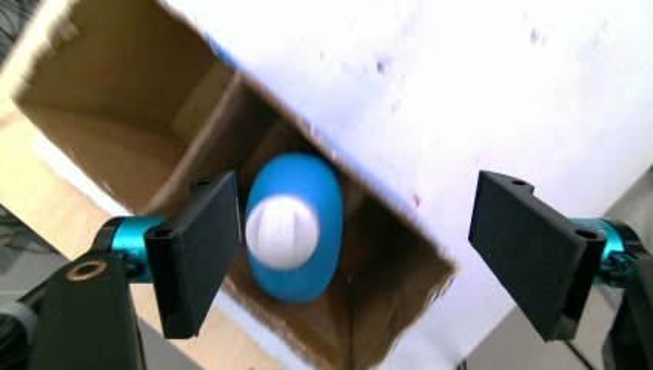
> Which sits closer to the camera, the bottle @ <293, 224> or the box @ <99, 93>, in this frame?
bottle
